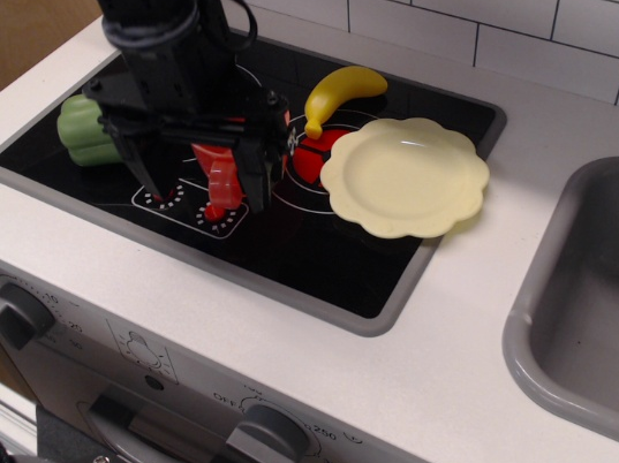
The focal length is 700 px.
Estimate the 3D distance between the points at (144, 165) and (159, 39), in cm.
9.0
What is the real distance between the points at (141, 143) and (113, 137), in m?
0.013
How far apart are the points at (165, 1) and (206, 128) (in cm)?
7.5
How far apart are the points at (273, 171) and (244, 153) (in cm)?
4.3
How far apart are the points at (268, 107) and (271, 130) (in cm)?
1.8
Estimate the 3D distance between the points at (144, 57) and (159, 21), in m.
0.022
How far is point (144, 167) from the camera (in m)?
0.349
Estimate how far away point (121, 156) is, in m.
0.345
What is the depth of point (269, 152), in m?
0.328
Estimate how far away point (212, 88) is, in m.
0.320
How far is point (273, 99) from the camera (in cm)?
31.4
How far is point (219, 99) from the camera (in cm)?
31.7
